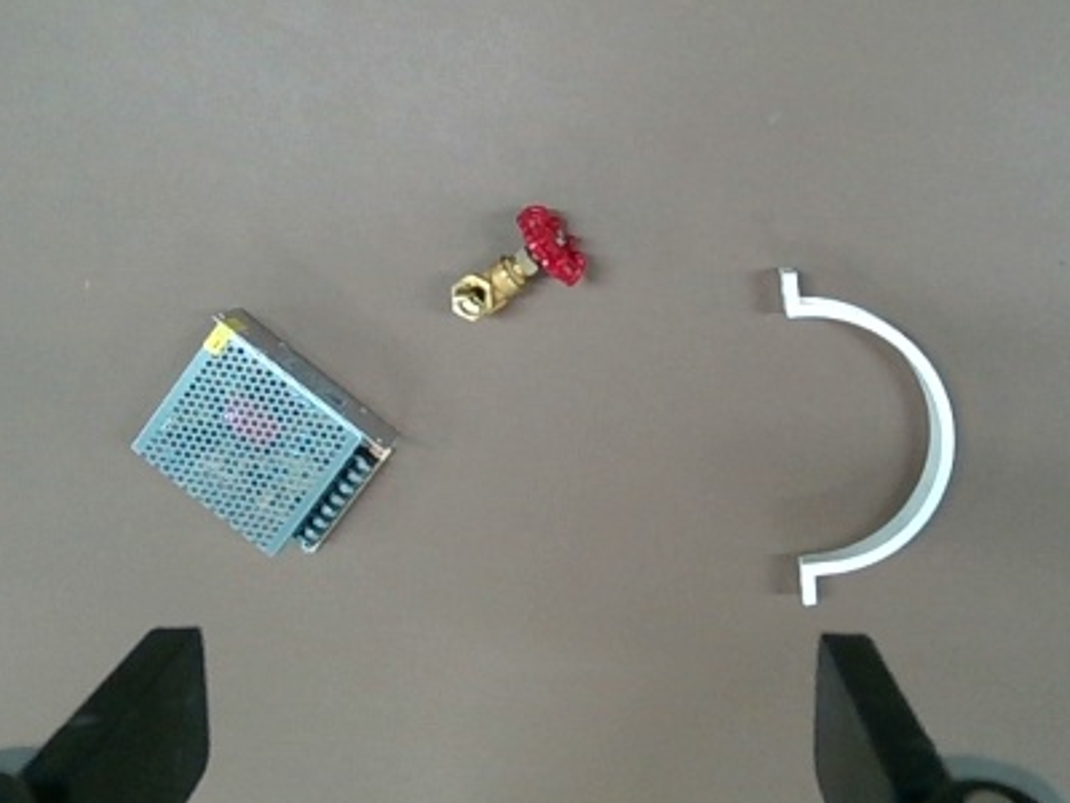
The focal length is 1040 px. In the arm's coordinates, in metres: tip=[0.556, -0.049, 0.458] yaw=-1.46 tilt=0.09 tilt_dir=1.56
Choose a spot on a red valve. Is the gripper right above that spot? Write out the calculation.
Red valve: pixel (547, 234)
Spot straight below the gripper: (626, 340)
Offset right in the image: about -0.041 m
Offset up in the image: about 0.065 m
Image right, in the arm's axes = (cos(yaw), sin(yaw)) = (cos(-1.46), sin(-1.46)) = (0.111, -0.994)
Image up, in the arm's axes = (-sin(yaw), cos(yaw)) = (0.994, 0.111)
Move = offset right * image right + offset up * image up = -0.041 * (0.111, -0.994) + 0.065 * (0.994, 0.111) = (0.060, 0.048) m
Target = tip + move = (0.556, -0.049) + (0.060, 0.048) = (0.616, -0.001) m
Distance to move = sqrt(0.060^2 + 0.048^2) = 0.077 m
Lined up (within 0.02 m)? 0.077 >= 0.02, so no
